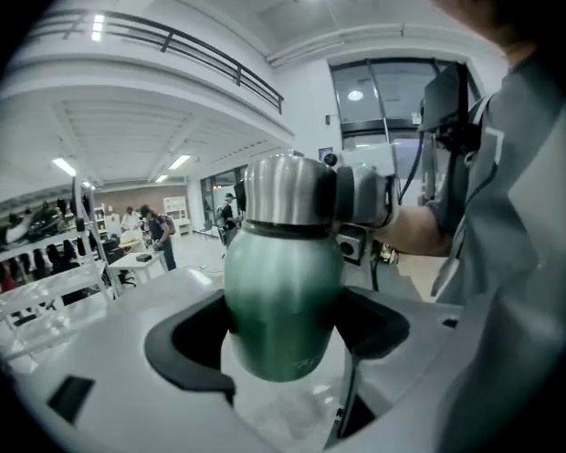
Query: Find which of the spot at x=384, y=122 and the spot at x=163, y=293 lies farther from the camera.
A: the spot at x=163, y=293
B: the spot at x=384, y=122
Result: B
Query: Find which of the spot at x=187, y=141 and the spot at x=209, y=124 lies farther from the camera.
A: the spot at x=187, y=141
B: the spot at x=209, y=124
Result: A
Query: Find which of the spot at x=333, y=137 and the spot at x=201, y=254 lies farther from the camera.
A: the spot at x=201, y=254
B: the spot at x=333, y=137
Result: A
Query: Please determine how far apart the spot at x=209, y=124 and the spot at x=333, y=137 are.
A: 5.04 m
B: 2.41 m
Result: B
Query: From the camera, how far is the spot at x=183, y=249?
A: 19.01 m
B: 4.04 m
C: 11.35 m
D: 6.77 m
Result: B
